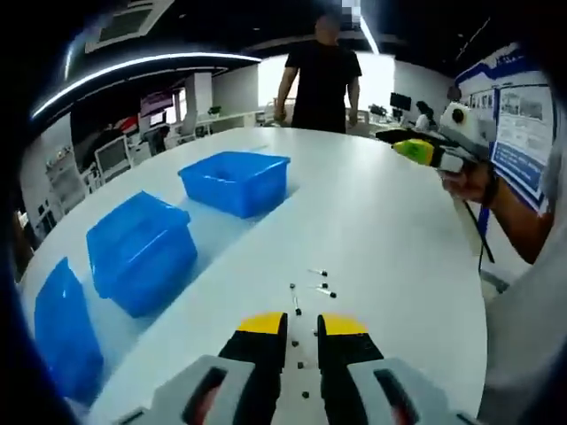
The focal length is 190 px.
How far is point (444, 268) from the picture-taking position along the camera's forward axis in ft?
0.564

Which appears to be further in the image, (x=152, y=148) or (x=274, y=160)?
(x=152, y=148)

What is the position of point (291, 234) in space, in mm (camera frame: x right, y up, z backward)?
(-6, -5, -222)

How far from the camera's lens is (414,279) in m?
0.165

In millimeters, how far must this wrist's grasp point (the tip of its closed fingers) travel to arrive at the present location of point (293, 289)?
37

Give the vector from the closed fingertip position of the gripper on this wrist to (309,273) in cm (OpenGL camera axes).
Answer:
(1.5, 0.9, -5.2)

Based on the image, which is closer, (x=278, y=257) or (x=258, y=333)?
(x=258, y=333)

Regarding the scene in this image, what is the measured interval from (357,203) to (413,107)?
171.84 inches

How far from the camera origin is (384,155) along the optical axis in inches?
21.60

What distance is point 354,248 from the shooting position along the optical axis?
0.203 metres

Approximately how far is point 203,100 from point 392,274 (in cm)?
662.4

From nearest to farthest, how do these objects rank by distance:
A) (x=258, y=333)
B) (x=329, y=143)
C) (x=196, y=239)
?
(x=258, y=333) < (x=196, y=239) < (x=329, y=143)

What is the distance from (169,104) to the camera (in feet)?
6.198

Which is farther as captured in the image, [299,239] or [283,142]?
[283,142]

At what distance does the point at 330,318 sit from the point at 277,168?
221 millimetres

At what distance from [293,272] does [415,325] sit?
12.7 cm

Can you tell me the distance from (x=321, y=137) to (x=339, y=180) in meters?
0.477

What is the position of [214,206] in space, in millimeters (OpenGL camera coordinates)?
(-125, 36, -265)

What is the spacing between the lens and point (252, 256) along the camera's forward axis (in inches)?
7.56

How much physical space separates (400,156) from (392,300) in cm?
61.5

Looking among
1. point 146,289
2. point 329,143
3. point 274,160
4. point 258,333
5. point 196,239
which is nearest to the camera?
point 258,333

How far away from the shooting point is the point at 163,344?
0.105 metres

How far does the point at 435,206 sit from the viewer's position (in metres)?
0.288

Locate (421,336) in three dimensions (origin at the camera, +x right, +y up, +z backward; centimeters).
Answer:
(10.8, -9.2, -11.5)

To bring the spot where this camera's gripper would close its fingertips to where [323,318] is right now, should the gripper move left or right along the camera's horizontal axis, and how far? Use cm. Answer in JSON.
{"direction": "right", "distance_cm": 1.8}

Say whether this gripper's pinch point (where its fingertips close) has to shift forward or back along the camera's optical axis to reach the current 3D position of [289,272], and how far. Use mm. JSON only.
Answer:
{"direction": "forward", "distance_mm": 52}

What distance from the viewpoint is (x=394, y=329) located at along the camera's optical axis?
12.5cm
